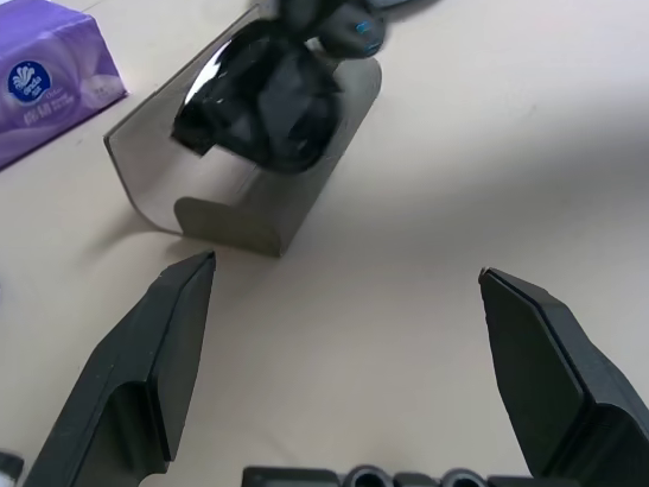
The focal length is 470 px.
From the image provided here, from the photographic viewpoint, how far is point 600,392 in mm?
78

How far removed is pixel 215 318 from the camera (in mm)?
201

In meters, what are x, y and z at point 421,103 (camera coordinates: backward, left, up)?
(-0.301, -0.062, 0.089)

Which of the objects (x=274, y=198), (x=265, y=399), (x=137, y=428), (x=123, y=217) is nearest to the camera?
(x=137, y=428)

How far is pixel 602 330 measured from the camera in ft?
0.588

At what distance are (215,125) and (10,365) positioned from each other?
0.138m

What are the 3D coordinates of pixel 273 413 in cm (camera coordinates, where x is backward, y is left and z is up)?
(-16.8, 1.9, -6.3)

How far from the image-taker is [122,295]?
21.5 centimetres

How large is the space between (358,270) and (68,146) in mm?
230

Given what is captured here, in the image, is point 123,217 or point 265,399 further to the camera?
point 123,217

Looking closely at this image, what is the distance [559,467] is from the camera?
0.086 meters

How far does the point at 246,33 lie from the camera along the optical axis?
195 mm

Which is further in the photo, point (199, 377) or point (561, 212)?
point (561, 212)

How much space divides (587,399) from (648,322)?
129mm

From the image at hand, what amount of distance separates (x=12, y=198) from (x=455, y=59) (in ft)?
1.013

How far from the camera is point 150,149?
0.239 m

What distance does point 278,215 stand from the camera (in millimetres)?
211
